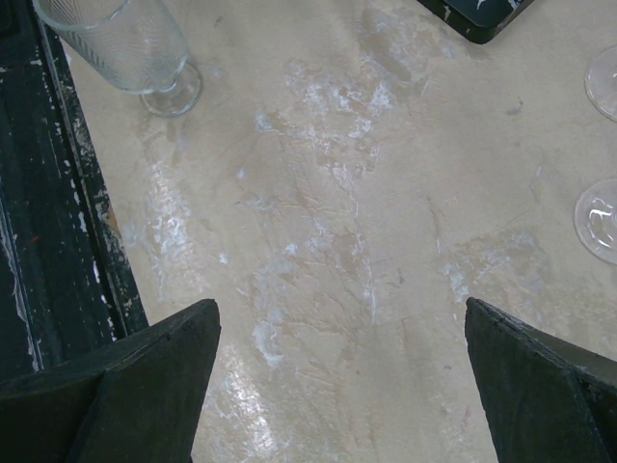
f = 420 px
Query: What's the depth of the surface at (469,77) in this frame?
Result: About 34 centimetres
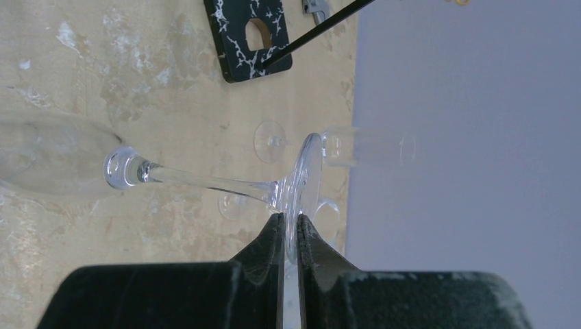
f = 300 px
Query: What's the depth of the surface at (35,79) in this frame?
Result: About 28 centimetres
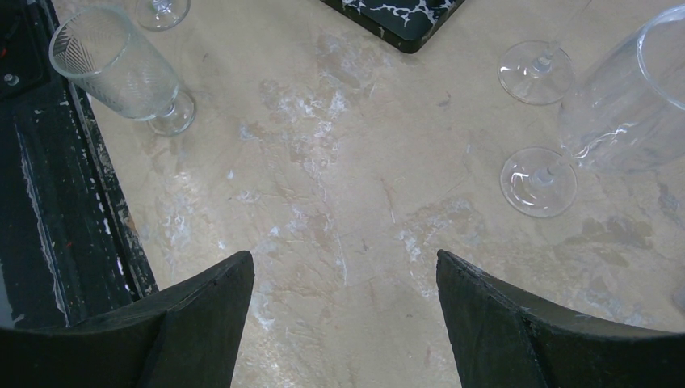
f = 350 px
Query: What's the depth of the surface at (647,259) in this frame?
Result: About 30 centimetres
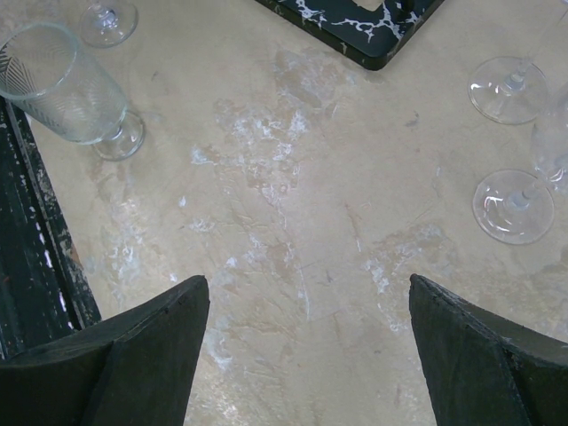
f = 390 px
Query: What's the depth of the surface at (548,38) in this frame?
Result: About 36 centimetres
